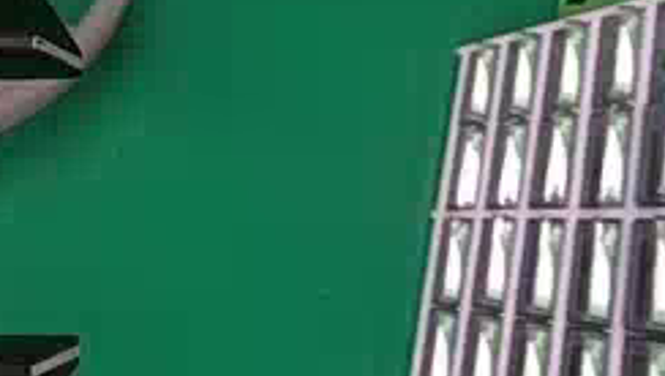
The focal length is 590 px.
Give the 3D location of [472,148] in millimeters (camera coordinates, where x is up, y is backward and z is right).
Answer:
(34, -518, 123)

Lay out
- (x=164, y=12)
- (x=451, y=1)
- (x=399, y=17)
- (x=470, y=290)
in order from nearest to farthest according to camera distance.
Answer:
(x=164, y=12) → (x=470, y=290) → (x=399, y=17) → (x=451, y=1)

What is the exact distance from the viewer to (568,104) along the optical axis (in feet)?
1.488

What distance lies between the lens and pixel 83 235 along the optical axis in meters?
0.352

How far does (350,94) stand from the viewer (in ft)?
1.589

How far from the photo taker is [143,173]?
37.6 centimetres

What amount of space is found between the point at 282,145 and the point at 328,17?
11.6cm

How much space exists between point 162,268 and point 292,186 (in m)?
0.117

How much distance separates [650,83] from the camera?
412 mm

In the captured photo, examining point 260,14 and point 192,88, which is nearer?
point 192,88

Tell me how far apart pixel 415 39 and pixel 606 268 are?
258mm

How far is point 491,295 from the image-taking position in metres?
0.458

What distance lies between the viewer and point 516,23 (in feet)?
2.061

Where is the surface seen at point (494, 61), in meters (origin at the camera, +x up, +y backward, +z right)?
(0.112, -0.525, 0.144)

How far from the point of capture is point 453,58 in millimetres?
563

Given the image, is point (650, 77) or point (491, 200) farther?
point (491, 200)

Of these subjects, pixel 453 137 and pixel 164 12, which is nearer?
pixel 164 12

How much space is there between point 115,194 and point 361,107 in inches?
8.42

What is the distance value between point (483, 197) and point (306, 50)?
0.620ft

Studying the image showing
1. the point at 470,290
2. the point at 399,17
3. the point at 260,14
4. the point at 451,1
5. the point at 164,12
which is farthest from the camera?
the point at 451,1

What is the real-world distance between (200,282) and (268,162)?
0.100 meters

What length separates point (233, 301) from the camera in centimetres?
41.0

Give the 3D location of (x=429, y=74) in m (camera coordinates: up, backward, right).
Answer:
(0.103, -0.543, 0.089)
